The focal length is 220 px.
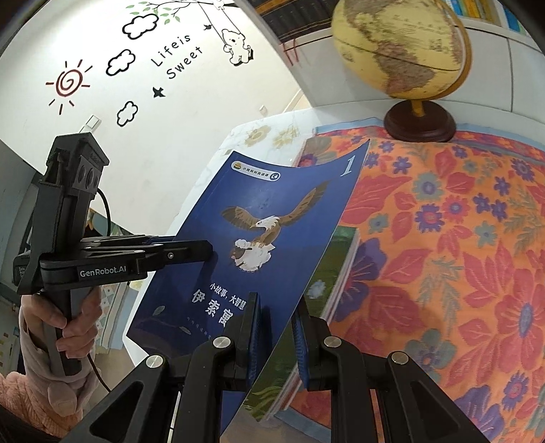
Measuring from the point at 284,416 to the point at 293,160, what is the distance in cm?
42.9

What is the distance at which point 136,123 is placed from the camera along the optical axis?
43.59 inches

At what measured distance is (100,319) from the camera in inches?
43.81

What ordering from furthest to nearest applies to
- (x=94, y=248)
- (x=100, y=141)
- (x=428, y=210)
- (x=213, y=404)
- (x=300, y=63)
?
(x=100, y=141)
(x=300, y=63)
(x=428, y=210)
(x=94, y=248)
(x=213, y=404)

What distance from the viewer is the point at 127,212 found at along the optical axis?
3.787 feet

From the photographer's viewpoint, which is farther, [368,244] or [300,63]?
[300,63]

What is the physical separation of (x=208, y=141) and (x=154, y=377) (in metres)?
1.659

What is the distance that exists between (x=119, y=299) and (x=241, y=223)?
1588mm

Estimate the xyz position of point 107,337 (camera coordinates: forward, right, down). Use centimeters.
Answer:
(114.1, -126.0, 84.0)

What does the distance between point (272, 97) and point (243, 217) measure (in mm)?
2155

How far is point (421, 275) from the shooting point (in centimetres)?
19.3

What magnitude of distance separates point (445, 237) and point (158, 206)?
4.779 ft

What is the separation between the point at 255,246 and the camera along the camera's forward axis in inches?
6.73

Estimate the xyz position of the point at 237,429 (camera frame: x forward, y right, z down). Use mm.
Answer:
(192, -47, 274)

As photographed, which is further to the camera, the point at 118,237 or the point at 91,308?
the point at 118,237

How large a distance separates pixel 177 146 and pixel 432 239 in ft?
4.937

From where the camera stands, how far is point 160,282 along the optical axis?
0.616 feet

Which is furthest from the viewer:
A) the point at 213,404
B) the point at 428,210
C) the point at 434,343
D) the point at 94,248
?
the point at 428,210

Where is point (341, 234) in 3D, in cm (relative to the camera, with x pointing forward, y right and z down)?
(22.4, 7.3, 1.3)

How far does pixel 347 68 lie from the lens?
1.214ft

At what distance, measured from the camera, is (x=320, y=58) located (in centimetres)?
37.5

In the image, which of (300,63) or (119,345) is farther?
(119,345)

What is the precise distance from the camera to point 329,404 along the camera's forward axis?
0.552 feet
